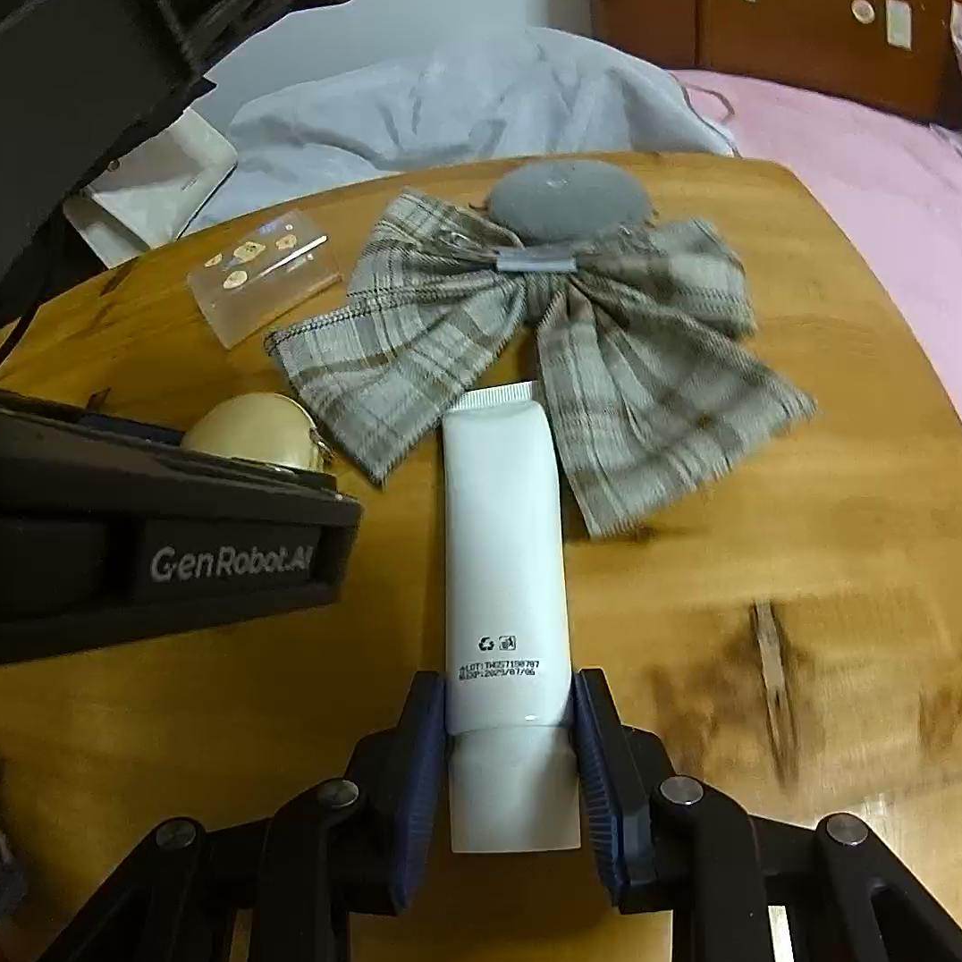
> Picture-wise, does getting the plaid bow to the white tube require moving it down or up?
down
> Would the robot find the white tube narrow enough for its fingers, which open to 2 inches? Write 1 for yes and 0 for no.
1
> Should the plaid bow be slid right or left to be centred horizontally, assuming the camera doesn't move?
left
